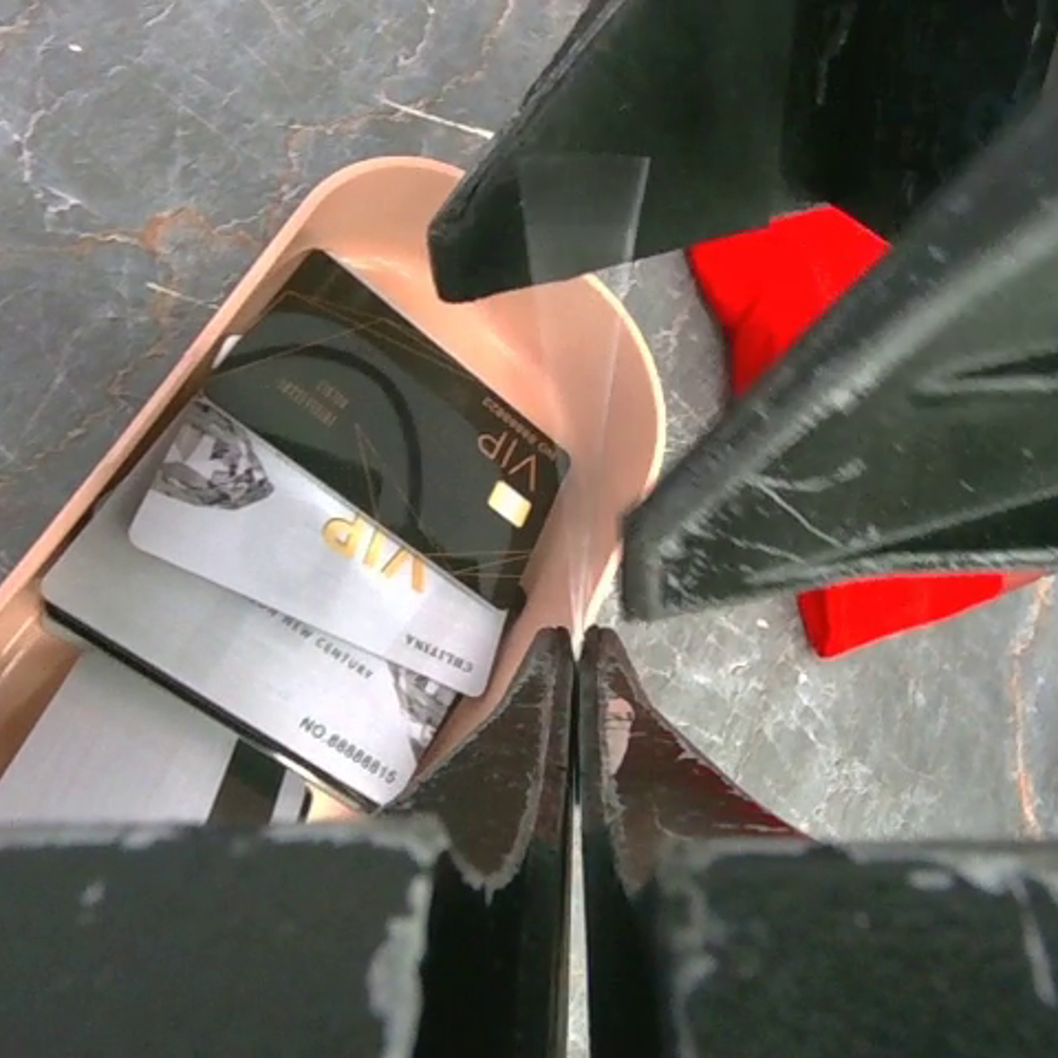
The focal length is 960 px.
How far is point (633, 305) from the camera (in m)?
0.30
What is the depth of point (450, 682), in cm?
22.1
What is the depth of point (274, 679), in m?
0.20
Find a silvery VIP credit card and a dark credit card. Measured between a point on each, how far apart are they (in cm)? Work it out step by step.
Silvery VIP credit card: at (241, 519), depth: about 20.1 cm
Dark credit card: at (344, 386), depth: about 22.4 cm
Gap in the image plane: about 3.5 cm
Depth gap = 22.4 - 20.1 = 2.3 cm
Total distance = sqrt(gap in the image plane^2 + depth gap^2) = sqrt(3.5^2 + 2.3^2) = 4.2 cm
